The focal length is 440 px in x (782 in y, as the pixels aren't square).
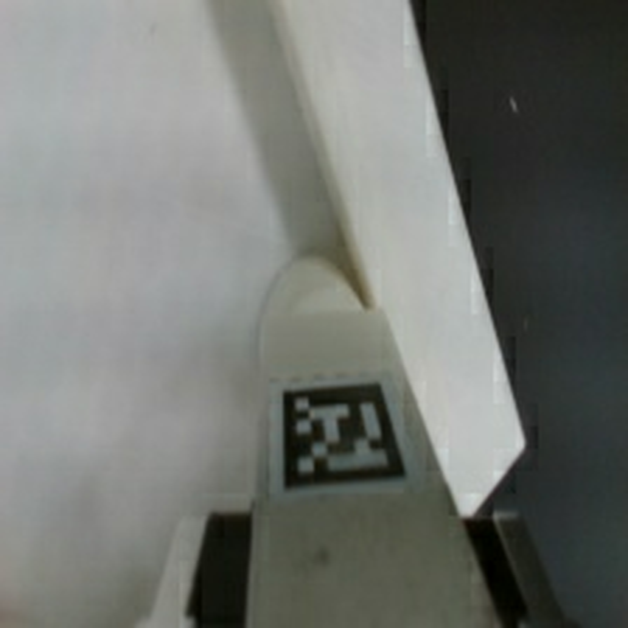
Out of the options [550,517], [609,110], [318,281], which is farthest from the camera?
[550,517]

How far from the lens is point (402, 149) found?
10.9 centimetres

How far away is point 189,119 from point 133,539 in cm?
7.8

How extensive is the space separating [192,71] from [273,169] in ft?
0.089

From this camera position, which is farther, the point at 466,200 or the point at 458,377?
the point at 466,200

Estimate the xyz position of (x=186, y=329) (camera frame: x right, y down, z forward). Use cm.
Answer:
(-4.0, 0.3, 13.5)

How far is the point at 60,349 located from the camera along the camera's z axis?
0.130 metres

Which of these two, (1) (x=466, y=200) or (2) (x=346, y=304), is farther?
(1) (x=466, y=200)

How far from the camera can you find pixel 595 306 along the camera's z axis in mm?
163

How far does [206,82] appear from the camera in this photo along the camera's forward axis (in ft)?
0.410

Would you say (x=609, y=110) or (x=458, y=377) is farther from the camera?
(x=609, y=110)

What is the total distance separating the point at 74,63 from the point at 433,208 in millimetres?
97

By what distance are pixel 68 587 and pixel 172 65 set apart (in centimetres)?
9.8

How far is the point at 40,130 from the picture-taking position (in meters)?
0.120

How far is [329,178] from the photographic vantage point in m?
0.116

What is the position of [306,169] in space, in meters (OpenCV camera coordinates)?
(-0.004, -0.024, 0.134)

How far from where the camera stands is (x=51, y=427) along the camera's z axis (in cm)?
13.3

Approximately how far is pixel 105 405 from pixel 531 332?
0.471 ft

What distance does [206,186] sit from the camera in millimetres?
130

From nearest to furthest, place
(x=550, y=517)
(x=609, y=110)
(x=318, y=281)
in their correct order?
1. (x=318, y=281)
2. (x=609, y=110)
3. (x=550, y=517)

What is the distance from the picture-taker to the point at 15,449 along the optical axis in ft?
0.434

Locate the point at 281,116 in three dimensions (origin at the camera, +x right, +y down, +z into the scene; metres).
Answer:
(-0.011, -0.032, 0.130)

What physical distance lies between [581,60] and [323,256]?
0.093 meters
